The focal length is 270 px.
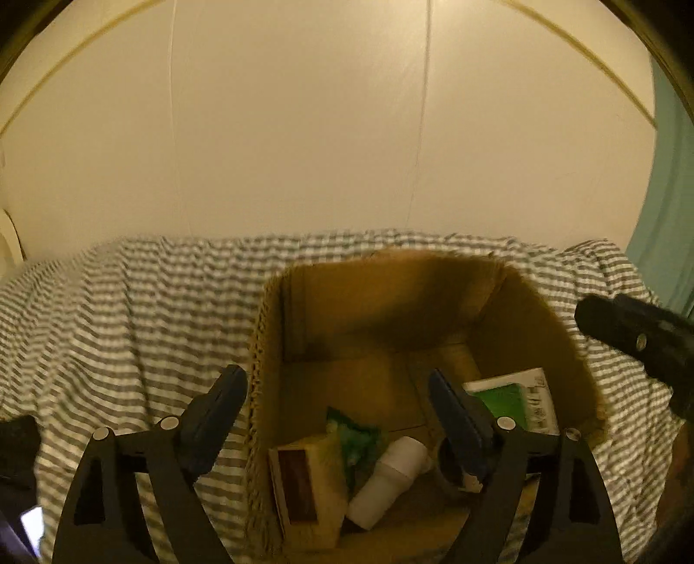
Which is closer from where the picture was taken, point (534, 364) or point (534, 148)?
point (534, 364)

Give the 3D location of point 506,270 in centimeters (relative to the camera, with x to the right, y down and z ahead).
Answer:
(18.7, -2.7, 25.4)

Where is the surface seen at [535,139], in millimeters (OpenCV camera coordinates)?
(332, -264, 301)

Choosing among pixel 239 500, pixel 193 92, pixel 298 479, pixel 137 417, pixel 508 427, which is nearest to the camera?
pixel 508 427

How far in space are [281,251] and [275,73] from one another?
26.1 cm

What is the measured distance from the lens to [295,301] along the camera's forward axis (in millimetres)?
244

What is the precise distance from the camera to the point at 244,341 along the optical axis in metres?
0.302

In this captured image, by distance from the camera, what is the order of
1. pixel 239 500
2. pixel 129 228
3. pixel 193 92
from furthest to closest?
pixel 129 228 > pixel 193 92 > pixel 239 500

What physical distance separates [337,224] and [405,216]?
0.364ft

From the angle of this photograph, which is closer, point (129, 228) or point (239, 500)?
point (239, 500)

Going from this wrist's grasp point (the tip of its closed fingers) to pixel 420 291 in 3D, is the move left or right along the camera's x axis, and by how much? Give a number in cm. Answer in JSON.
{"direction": "right", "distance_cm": 8.5}

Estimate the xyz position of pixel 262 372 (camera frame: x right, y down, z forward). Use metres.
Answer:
(-0.048, 0.048, 0.158)

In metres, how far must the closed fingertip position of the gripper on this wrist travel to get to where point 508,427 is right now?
0.085

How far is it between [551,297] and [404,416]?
314 mm

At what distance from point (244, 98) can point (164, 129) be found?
0.465 feet

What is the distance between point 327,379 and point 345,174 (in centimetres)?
28.3

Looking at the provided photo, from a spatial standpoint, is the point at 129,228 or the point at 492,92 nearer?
the point at 492,92

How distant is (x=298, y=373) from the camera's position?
0.951 feet

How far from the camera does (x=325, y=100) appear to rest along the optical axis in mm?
293

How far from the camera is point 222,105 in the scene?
0.284m

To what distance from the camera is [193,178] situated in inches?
13.72

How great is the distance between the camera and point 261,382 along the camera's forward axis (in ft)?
0.500

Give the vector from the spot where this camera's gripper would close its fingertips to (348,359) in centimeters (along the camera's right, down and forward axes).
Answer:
(1.2, 4.1, 17.8)

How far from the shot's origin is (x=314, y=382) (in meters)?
0.285

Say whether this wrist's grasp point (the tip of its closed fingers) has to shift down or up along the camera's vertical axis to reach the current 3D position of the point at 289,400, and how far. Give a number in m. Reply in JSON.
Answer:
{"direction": "down", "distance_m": 0.077}

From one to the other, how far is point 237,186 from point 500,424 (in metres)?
0.418

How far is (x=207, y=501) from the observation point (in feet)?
0.595
